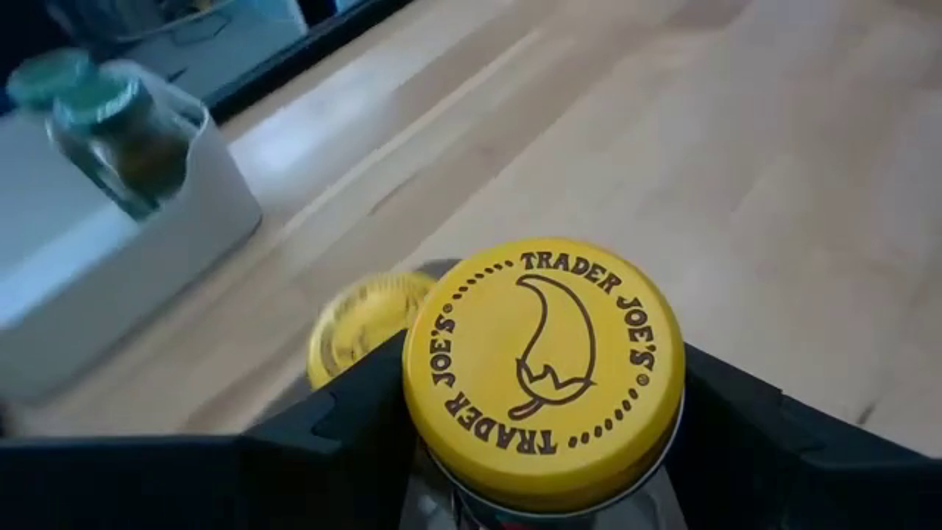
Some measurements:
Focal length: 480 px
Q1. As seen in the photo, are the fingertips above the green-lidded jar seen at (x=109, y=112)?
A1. Nope.

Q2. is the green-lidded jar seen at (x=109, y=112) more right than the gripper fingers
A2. nope

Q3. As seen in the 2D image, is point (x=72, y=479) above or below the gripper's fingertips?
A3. Point (x=72, y=479) appears below the gripper's fingertips in the 2D image.

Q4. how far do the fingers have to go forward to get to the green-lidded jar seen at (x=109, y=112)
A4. Close to 162 millimeters.

